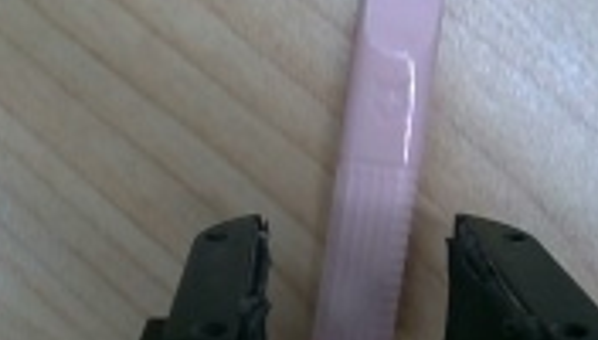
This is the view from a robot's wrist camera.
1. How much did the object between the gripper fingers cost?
I can't tell what it cost from the photo.
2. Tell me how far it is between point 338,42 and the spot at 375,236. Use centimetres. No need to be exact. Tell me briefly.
3 cm
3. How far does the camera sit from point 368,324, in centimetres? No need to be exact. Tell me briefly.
It's roughly 12 cm from the lens.
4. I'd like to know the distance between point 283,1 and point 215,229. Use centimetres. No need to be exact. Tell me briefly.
Approximately 4 cm.
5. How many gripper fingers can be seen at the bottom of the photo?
Two gripper fingers can be seen.
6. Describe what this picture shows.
A long, narrow pink object with a ridged section lies on a light wood-grain surface between two dark gripper fingers.
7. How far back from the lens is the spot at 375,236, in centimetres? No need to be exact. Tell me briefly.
The camera is 12 cm from the spot at 375,236.
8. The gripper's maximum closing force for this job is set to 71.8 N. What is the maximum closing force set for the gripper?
71.8 N
